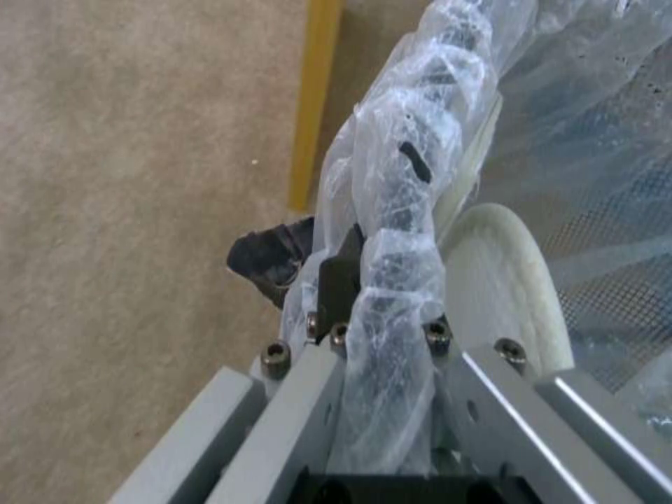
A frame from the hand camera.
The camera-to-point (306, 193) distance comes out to 18 inches.
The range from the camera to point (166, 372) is 14 inches.
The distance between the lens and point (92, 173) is 16 inches.
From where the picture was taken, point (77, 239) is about 15 inches away.
